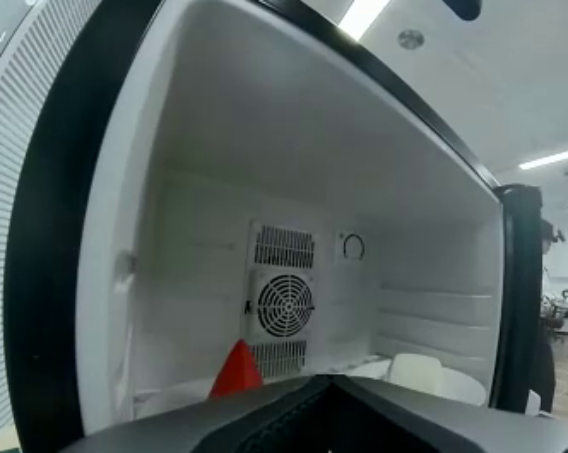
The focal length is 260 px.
Guess how far point 402,325 is from the lens. Round it.
=> approx. 0.35m
So is point 289,211 further from the camera than 0.4m, would you say? Write 1 for yes and 0 for no.
=> 0
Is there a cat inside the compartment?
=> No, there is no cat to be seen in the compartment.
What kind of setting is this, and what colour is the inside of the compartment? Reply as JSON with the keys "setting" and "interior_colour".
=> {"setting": "looking into an open fridge-like compartment in an indoor room", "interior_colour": "white"}
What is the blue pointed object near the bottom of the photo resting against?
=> The pointed object near the bottom is red, not blue, and it's not clear what it rests against.
Which object, the spot @ 438,376 or point 312,293, has more distance to the camera?
=> point 312,293
